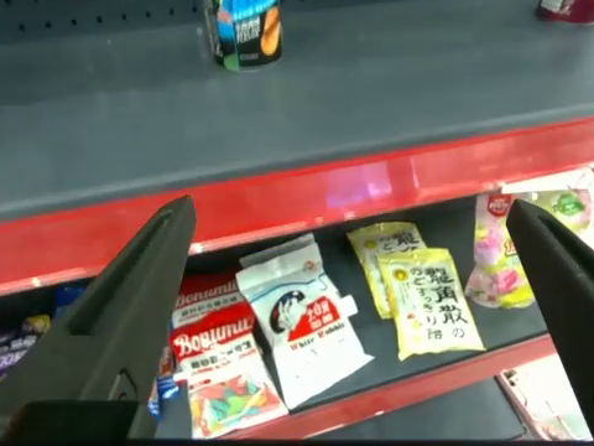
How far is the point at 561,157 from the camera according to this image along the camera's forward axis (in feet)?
0.97

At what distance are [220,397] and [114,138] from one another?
1.267 feet

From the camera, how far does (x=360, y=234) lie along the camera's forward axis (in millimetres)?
744

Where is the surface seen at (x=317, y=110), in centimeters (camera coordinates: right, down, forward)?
(1.6, -8.3, 30.5)

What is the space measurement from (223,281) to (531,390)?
2.812 ft

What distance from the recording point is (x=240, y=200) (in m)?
0.26

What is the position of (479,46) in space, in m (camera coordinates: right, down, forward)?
(0.179, -0.172, 0.387)

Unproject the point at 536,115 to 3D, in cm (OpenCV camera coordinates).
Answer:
(17.6, -7.8, 28.7)

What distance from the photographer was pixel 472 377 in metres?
0.60

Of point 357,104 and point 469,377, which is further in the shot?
point 469,377

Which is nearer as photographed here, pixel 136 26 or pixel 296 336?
pixel 136 26

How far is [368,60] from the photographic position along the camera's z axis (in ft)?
1.22

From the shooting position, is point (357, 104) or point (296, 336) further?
point (296, 336)

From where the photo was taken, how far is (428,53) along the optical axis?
376 mm

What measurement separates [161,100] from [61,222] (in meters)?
0.14

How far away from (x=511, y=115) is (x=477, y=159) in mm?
44

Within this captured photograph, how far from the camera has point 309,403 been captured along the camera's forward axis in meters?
0.55

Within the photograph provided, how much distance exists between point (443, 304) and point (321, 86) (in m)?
0.43

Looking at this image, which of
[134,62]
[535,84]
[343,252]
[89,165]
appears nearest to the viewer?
[89,165]

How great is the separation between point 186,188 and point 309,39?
24.9 centimetres

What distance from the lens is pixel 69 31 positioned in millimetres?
446

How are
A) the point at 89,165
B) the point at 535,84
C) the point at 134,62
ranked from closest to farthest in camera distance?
1. the point at 89,165
2. the point at 535,84
3. the point at 134,62

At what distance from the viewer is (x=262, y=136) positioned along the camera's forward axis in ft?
0.93
